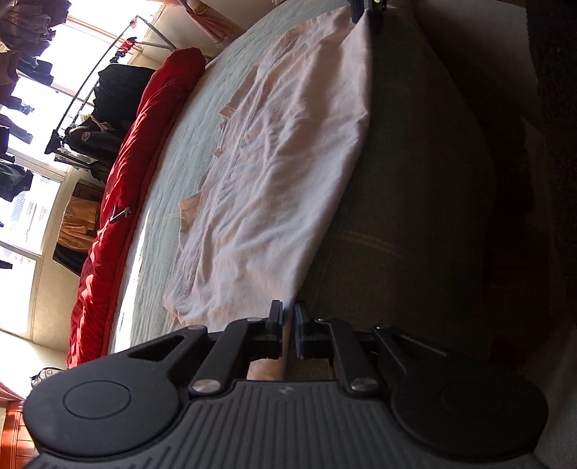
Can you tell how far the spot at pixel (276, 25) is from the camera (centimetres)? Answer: 49.7 cm
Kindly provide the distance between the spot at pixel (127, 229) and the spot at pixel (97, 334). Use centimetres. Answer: 35.8 cm
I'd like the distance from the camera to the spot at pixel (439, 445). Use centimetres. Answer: 3.4 cm
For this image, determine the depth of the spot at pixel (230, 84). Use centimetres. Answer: 51.6 cm
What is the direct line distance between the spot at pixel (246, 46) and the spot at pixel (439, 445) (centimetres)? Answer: 83.0 cm
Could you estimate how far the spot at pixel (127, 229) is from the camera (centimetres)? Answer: 73.5 cm
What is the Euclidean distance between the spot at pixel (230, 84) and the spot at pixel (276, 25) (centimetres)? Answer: 20.6 cm
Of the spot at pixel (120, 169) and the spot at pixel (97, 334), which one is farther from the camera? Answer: The spot at pixel (120, 169)
